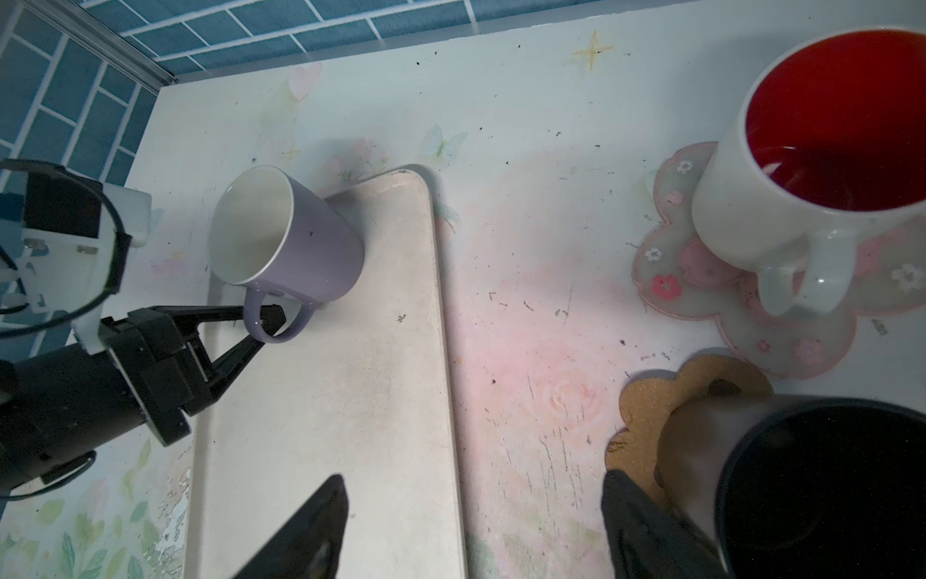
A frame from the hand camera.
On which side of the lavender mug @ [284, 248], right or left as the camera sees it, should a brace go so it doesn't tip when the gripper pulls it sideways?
right
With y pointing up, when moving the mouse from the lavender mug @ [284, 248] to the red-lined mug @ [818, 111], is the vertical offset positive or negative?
positive
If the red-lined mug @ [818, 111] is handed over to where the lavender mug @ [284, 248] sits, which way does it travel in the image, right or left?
left
